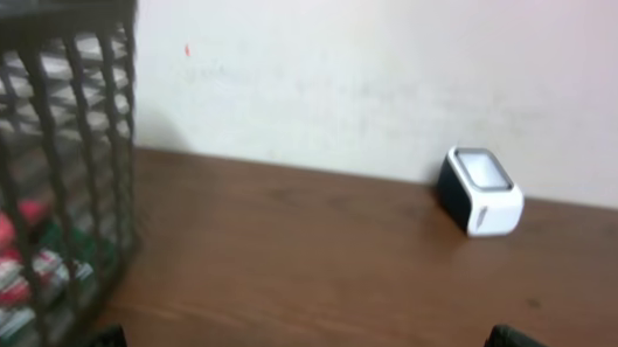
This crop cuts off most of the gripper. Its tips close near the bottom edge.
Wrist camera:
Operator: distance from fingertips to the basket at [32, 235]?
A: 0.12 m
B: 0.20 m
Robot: B
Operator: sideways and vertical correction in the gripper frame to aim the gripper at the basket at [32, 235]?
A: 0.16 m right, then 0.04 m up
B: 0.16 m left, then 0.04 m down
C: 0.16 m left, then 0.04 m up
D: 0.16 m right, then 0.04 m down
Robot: B
